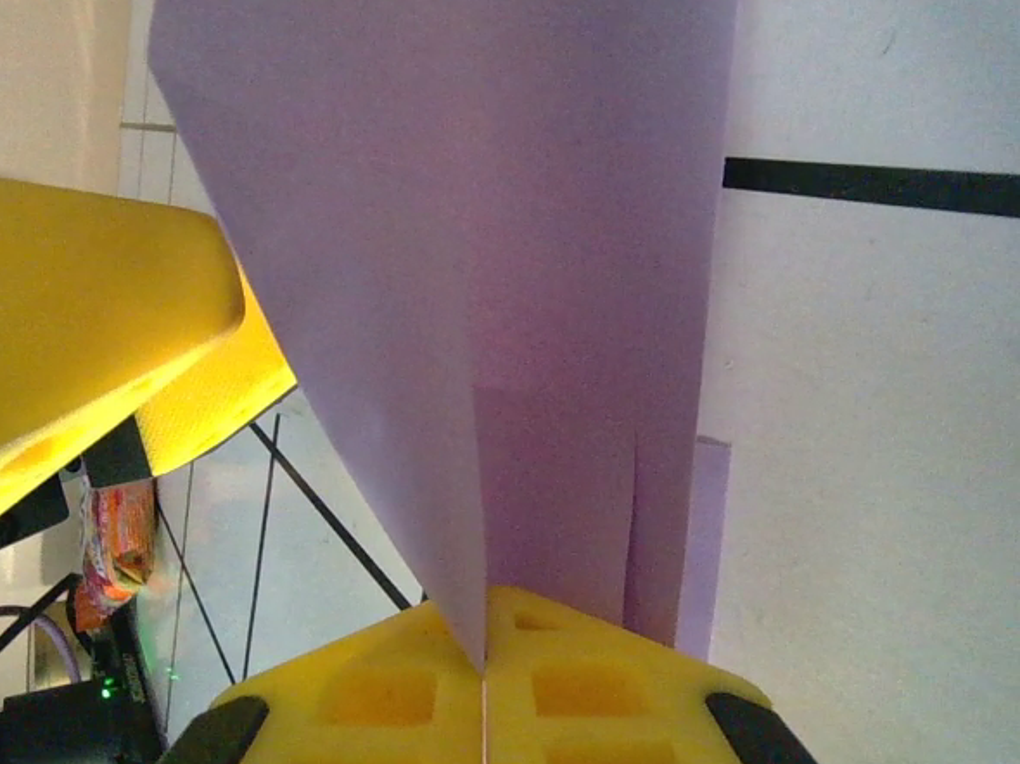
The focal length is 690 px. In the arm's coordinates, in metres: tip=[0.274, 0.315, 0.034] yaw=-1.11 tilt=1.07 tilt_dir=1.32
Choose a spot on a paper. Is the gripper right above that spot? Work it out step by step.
Paper: at (457, 152)
Spot straight below the gripper: (602, 603)
Gap right in the image ≈ -0.009 m
Gap up in the image ≈ 0.072 m
Image right, in the arm's axes = (cos(yaw), sin(yaw)) = (cos(-1.11), sin(-1.11)) = (0.445, -0.896)
Image up, in the arm's axes = (-sin(yaw), cos(yaw)) = (0.896, 0.445)
Move = gap right × image right + gap up × image up = -0.009 × (0.445, -0.896) + 0.072 × (0.896, 0.445) = (0.061, 0.040) m
Goal = tip + move = (0.274, 0.315) + (0.061, 0.040) = (0.335, 0.355) m
Length of the move = √(0.061² + 0.040²) = 0.073 m
Lined up (within 0.02 m)? 0.073 ≥ 0.02, so no
